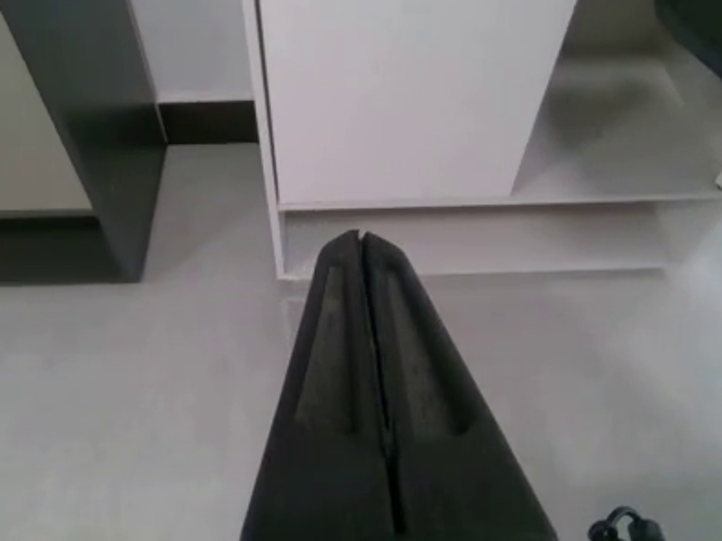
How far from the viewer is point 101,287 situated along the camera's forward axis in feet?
2.20

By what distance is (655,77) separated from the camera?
2.284 ft

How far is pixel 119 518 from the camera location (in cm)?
53.1

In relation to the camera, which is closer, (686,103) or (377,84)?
(377,84)

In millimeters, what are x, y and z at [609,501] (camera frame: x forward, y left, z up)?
(571, -231, -217)

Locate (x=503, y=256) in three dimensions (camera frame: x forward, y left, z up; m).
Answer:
(0.694, -0.161, 0.015)

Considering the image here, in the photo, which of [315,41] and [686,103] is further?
[686,103]

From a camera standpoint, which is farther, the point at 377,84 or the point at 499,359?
the point at 499,359

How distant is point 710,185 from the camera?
24.03 inches

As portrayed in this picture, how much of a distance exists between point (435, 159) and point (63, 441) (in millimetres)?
456

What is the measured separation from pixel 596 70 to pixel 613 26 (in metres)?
0.06

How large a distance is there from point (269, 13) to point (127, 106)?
29.5cm

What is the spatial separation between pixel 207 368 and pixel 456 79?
1.233 feet

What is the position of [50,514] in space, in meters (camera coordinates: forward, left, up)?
(0.530, 0.291, -0.229)

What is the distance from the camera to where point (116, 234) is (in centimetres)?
60.6

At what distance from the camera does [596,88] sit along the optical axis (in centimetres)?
68.6

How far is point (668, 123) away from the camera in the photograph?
0.66m

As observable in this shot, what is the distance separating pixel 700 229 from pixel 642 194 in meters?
0.11

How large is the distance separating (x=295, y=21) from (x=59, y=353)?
43.4 centimetres

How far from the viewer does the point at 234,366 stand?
0.62m

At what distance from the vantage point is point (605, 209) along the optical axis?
722 mm
